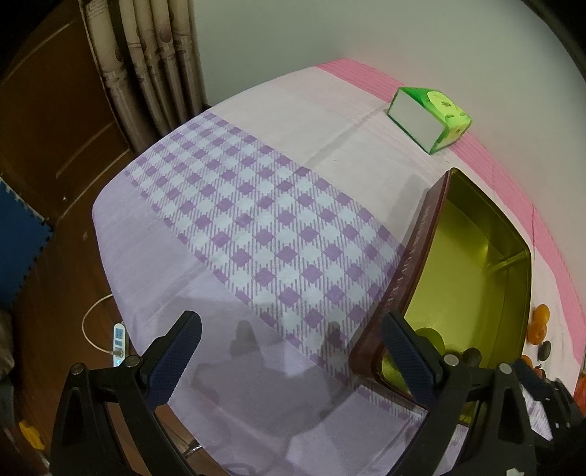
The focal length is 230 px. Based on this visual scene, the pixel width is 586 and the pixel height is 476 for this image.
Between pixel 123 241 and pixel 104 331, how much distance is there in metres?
0.751

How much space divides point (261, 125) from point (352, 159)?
4.58 inches

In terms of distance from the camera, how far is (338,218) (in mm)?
201

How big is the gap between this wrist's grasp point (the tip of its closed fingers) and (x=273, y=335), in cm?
4.3

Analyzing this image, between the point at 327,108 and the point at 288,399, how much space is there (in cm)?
34.3

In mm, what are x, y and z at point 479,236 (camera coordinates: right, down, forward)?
(245, -16, 219)

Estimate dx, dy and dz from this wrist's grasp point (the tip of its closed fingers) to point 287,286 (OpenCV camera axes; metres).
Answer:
(-0.003, -0.006, 0.044)

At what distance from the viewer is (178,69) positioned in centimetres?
62.8

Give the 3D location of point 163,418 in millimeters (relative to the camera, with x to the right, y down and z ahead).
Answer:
(-420, 556, 494)

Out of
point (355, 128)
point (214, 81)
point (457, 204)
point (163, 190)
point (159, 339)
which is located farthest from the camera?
point (214, 81)

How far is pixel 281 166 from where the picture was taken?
220mm

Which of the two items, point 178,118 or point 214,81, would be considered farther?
point 178,118

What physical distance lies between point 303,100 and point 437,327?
32.8cm

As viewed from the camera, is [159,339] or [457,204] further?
[457,204]

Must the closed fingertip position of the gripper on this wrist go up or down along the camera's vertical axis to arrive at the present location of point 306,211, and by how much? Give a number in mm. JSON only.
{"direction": "up", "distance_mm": 68}

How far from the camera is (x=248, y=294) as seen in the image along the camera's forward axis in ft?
0.556

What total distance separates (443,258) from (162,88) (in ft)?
3.465

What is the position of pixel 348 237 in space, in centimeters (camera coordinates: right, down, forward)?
(5.0, -1.0, 19.5)

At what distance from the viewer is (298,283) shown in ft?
0.577

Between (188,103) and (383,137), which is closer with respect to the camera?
(383,137)

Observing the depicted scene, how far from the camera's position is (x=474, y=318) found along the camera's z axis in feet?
0.584

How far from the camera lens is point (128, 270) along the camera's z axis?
0.163 metres

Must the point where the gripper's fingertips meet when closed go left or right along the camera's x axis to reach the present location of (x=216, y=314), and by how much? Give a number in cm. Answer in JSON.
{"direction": "left", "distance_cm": 5.7}

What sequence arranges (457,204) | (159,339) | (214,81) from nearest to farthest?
1. (159,339)
2. (457,204)
3. (214,81)

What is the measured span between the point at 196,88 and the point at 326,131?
909 millimetres

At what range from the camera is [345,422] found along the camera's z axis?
0.450 feet

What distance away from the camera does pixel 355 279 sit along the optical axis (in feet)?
0.598
